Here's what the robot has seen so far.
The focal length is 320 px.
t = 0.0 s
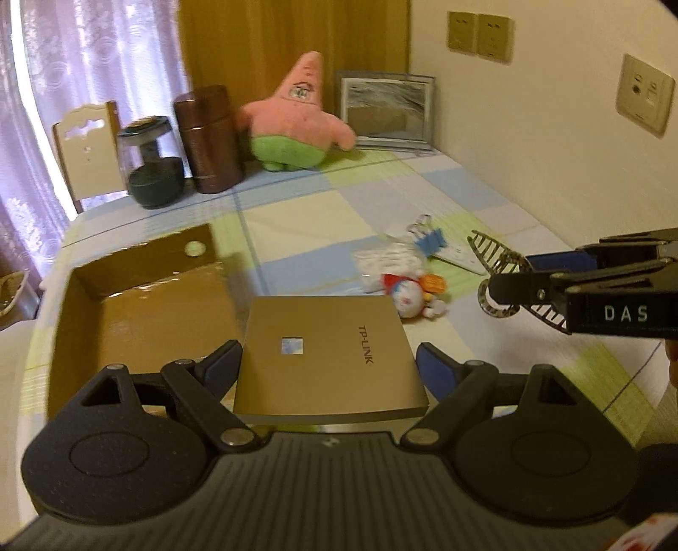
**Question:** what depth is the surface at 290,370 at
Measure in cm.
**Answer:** 14.1

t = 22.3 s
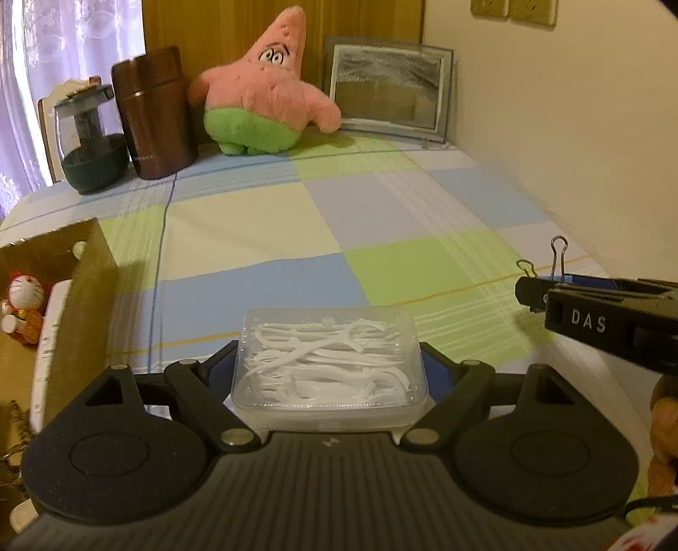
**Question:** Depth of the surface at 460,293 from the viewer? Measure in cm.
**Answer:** 24.8

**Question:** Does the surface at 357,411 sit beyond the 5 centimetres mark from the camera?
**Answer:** Yes

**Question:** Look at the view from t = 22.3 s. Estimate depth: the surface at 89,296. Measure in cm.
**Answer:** 19.0

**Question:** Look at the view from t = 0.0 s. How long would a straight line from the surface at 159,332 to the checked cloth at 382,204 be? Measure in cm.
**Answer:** 38.3

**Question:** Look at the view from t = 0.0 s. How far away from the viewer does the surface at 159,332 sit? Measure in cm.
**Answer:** 32.9

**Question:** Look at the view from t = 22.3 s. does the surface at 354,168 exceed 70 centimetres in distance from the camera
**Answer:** No

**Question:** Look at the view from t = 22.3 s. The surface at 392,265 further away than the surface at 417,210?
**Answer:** No

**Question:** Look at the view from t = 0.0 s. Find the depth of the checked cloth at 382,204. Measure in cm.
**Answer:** 50.8

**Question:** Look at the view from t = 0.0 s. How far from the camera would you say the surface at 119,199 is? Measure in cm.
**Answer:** 57.5

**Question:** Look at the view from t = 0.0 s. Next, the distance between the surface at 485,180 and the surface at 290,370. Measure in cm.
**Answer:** 58.6

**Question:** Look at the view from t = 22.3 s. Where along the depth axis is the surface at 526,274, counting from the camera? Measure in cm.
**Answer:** 26.5

